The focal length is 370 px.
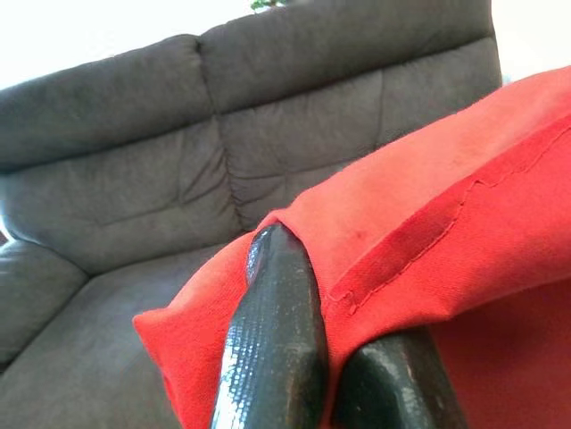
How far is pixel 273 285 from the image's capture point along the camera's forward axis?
0.061m

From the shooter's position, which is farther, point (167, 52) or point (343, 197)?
point (167, 52)

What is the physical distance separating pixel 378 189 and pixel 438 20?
940 millimetres

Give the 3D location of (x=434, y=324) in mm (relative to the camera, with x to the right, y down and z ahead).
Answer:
(28, 21, 68)

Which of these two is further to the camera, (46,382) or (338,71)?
(338,71)

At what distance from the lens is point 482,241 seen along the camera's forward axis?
5.7 cm

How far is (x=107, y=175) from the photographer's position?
943 millimetres

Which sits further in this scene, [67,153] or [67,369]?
[67,153]

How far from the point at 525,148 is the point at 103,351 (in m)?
0.747

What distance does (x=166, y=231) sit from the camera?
94.3cm

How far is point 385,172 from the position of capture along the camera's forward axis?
0.083 meters

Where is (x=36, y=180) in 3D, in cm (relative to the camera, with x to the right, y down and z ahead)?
(-67.2, -8.6, 96.0)

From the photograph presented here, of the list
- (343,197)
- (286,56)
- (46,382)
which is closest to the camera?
(343,197)

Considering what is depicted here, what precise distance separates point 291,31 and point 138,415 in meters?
0.818

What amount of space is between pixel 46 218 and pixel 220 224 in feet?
1.530

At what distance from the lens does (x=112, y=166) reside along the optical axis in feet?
3.094

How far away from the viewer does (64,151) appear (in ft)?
3.098

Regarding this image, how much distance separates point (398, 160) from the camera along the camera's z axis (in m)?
0.086

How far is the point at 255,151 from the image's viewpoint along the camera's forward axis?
91.3cm

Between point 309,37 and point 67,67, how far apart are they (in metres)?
0.617

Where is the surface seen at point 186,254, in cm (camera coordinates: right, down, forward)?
(-26.1, 10.7, 93.0)

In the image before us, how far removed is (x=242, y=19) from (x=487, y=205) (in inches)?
37.02

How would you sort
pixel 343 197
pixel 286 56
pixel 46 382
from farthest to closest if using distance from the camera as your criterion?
pixel 286 56
pixel 46 382
pixel 343 197
